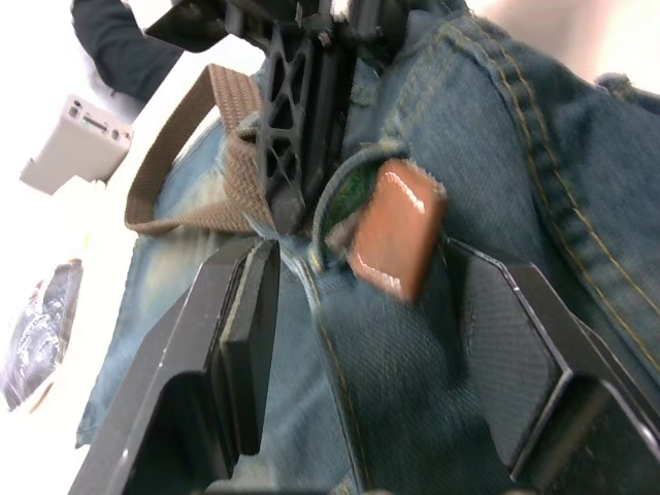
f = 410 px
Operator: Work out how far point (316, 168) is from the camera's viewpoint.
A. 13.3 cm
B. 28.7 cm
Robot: A
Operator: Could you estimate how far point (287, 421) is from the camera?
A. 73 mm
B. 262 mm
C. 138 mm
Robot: C
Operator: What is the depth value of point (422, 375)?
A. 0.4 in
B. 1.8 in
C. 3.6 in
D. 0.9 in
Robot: C
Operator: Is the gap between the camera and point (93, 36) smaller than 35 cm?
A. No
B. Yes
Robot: A
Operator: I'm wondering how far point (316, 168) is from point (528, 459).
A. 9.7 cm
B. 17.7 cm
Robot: A
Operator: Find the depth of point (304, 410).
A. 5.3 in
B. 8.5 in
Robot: A
